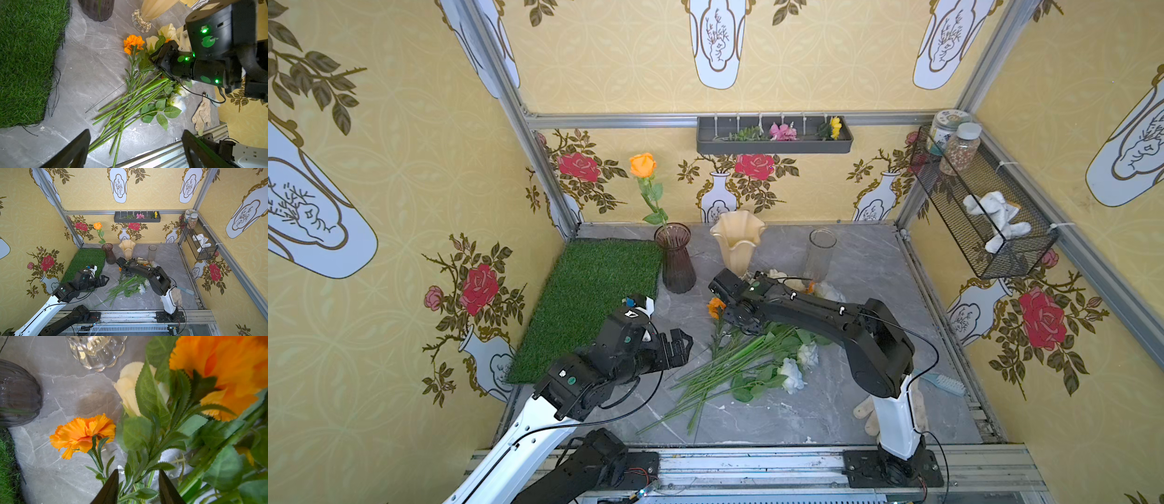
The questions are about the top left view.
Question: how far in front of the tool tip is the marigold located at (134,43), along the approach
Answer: approx. 26.9 cm

